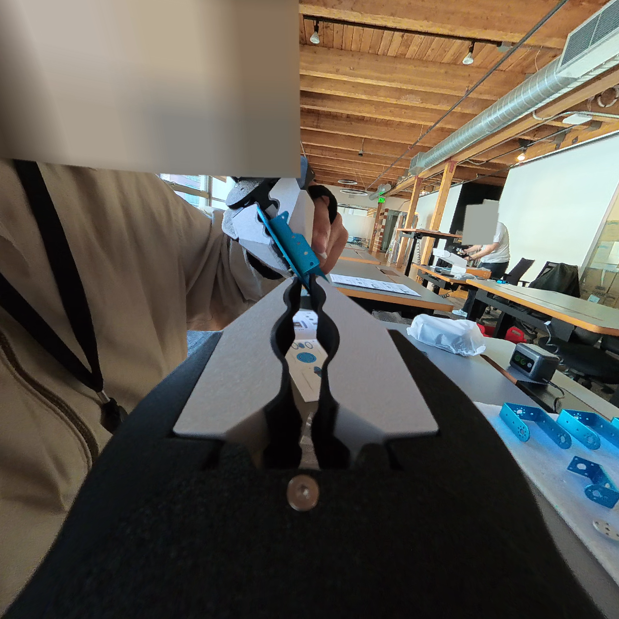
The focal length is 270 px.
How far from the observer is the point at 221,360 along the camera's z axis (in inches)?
3.27

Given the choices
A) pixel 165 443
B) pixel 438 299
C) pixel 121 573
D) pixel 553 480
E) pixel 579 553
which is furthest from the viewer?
pixel 438 299

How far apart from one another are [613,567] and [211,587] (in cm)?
39.6

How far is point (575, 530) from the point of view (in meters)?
0.269

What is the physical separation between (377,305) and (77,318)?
1.153m

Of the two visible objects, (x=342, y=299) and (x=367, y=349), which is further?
(x=342, y=299)

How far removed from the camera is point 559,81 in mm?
2785

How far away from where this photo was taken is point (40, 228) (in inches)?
8.42

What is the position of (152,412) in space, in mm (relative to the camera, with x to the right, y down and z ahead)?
(-40, 26, 68)

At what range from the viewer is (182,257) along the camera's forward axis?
0.381 m

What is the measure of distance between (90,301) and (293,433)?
0.875 feet

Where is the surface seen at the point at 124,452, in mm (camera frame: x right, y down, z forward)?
(-41, 32, 60)

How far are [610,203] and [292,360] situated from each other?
19.515 ft

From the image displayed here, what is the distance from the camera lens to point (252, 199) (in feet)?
0.764

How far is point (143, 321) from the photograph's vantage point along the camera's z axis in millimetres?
323

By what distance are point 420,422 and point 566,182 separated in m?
6.929

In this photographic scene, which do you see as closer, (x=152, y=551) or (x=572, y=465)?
(x=152, y=551)

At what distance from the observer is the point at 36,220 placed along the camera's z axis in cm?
21.2

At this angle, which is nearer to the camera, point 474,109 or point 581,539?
point 581,539

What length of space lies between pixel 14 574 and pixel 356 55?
17.463 ft

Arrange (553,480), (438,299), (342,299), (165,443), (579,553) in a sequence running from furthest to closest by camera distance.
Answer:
(438,299)
(553,480)
(579,553)
(342,299)
(165,443)

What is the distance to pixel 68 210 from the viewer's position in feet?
0.795

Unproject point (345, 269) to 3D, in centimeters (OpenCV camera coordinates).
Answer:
(24.5, -27.2, 180.9)
